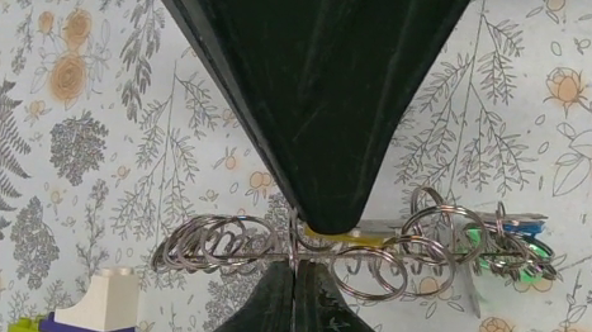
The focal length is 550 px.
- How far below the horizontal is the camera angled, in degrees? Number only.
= 64
